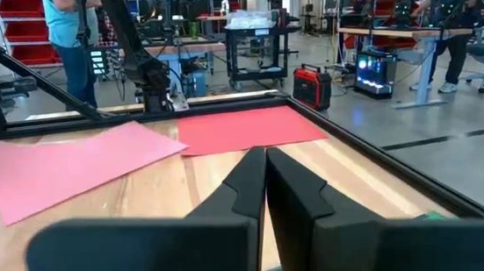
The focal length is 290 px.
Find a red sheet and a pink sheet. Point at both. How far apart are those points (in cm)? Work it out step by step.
Red sheet: pixel (225, 131), depth ≈ 65.1 cm
Pink sheet: pixel (39, 174), depth ≈ 50.3 cm
Difference across the image ≈ 32.9 cm
Depth difference = 65.1 − 50.3 = 14.8 cm
Straight-line distance = √(difference across the image² + depth difference²) = √(32.9² + 14.8²) = 36.1 cm
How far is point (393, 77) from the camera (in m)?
3.504
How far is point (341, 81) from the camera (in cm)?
416.6
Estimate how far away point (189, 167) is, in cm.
50.2
